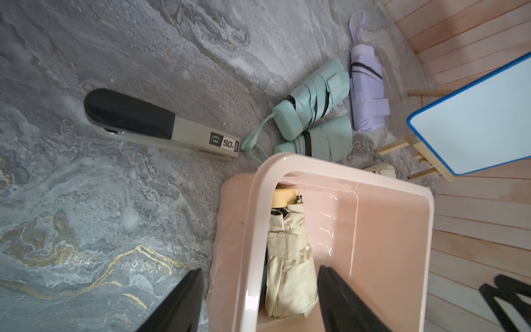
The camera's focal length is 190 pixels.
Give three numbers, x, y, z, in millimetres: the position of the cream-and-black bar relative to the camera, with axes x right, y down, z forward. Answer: (-112, -40, 153)
